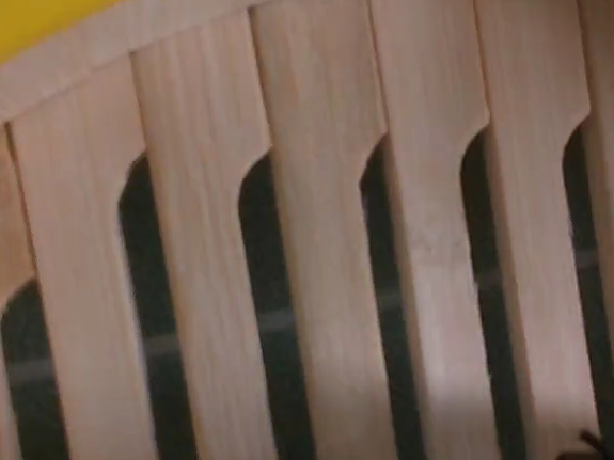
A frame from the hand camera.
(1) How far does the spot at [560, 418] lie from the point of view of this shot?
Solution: 0.119 m.
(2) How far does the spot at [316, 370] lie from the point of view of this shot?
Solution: 0.113 m.
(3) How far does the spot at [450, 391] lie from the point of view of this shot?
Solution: 0.116 m.
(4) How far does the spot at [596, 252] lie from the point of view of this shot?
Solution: 0.121 m.
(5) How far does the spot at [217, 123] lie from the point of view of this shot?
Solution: 0.113 m.
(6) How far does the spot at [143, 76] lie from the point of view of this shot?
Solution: 0.111 m.
